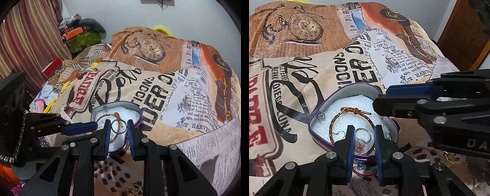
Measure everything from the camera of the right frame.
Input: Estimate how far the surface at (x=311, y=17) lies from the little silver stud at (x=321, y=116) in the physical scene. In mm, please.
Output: It comes to 444 mm.
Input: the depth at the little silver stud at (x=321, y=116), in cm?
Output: Around 15.3 cm.
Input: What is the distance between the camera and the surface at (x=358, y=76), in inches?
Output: It's roughly 9.1 in from the lens.
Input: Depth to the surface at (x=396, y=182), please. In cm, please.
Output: Looks like 6.9 cm.
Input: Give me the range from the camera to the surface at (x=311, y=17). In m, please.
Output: I'd estimate 0.411 m.
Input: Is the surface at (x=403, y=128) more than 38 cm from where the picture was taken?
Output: No
